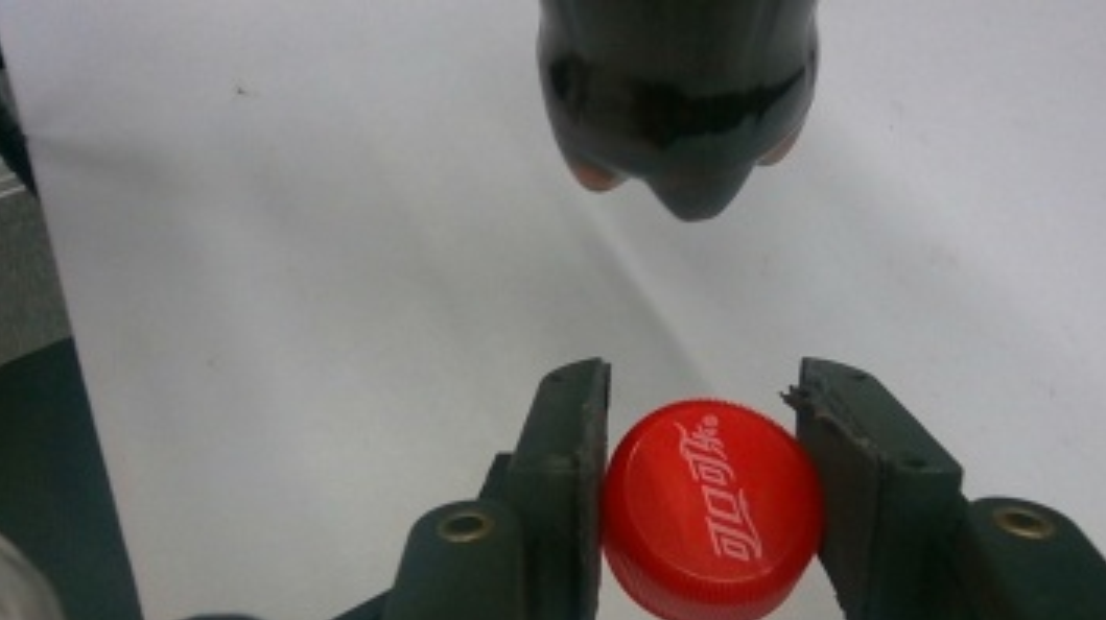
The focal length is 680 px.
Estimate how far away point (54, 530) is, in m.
0.281
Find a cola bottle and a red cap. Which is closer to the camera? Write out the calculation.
Cola bottle: at (678, 76), depth ≈ 12.3 cm
Red cap: at (712, 493), depth ≈ 8.6 cm
Compare the depths: 8.6 < 12.3
Closer: red cap
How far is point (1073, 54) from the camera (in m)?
0.294
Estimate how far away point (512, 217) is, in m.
0.255
